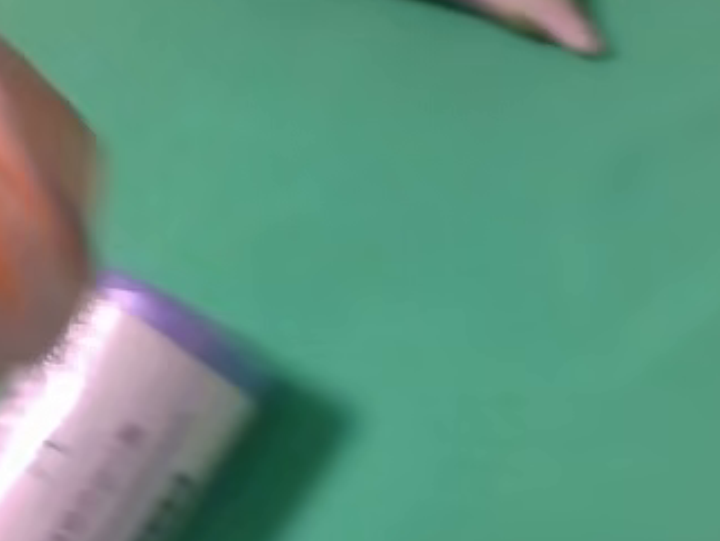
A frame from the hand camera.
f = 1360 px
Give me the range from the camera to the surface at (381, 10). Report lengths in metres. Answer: Approx. 0.493 m.
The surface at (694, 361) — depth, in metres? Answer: Approx. 0.380 m.
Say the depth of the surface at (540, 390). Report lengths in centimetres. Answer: Approx. 39.5 cm.
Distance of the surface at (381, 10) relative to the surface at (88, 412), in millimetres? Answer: Approx. 191 mm.
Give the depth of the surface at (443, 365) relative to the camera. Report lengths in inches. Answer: Approx. 16.3 in.
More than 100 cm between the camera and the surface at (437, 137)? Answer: No.
